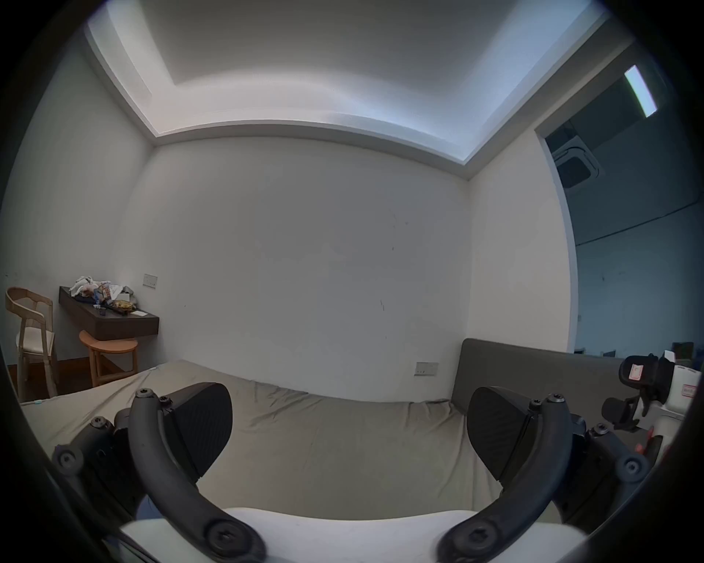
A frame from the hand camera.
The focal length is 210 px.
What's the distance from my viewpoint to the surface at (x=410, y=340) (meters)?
About 1.33 meters.
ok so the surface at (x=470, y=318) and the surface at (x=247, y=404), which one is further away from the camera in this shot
The surface at (x=470, y=318).
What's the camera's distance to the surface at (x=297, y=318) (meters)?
About 1.27 meters.
